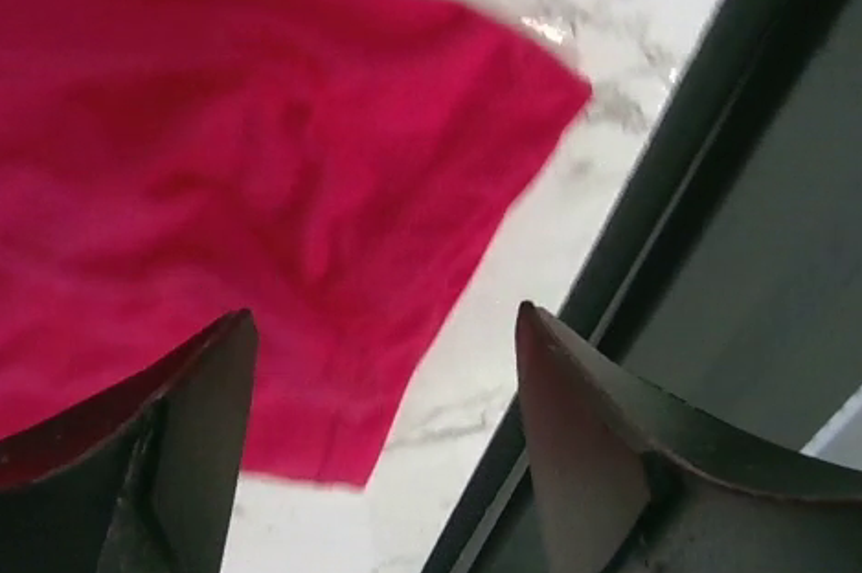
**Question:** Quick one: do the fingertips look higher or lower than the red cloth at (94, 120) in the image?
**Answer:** lower

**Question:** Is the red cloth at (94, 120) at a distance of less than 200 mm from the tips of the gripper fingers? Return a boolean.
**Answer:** true

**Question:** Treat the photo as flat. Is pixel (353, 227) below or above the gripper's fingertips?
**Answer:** above

